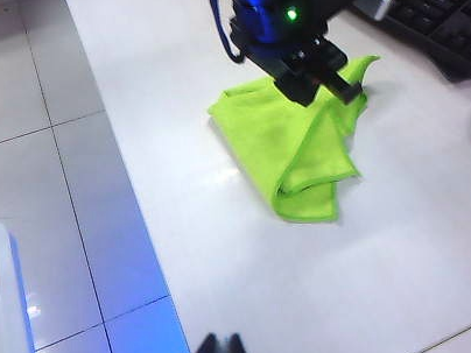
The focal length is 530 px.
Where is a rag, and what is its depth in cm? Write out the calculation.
Pixel: (294, 148)
Endpoints: (224, 142), (352, 159)
Apparent size = sqrt((352 - 224)^2 + (159 - 142)^2) = 129 px
Real size: about 13.0 cm
Depth = focal length * real size / apparent size = 530 * 13.0 / 129 = 53.4 cm
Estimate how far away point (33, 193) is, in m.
1.396
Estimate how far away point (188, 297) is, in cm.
45.3
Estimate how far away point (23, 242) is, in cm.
130.8
